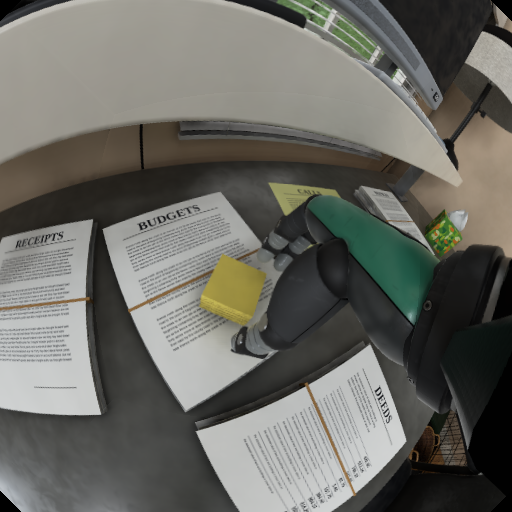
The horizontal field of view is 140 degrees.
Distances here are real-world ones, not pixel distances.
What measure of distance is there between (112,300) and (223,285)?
15.0cm

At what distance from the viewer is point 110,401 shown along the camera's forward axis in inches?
6.08

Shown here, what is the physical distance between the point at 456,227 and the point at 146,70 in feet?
3.144

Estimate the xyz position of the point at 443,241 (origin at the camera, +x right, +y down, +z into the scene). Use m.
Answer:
(0.723, -0.056, 0.577)

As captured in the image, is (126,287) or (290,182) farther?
(290,182)

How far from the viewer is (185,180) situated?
0.378 m

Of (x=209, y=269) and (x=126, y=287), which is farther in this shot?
(x=209, y=269)

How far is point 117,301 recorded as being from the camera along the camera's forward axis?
22.2 centimetres

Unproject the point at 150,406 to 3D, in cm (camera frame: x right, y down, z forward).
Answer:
(-11.7, 16.7, 17.0)

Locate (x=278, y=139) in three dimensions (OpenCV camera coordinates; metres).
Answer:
(0.060, -0.311, 0.498)

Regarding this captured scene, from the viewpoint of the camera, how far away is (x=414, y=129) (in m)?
0.114

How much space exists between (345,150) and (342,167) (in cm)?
6.9

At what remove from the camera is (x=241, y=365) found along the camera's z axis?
0.723 ft

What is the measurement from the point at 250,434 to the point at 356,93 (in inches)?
11.59

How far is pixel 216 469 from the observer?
135mm

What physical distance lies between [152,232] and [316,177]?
0.459 m

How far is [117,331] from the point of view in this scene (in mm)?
203

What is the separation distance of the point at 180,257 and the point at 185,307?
0.235 ft

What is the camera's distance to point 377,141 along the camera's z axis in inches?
4.43

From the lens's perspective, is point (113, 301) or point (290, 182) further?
point (290, 182)

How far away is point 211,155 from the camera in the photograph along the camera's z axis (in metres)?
0.494

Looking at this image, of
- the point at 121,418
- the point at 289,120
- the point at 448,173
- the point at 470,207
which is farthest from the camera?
the point at 470,207

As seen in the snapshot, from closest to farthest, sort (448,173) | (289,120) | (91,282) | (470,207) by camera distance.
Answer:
(289,120)
(91,282)
(448,173)
(470,207)
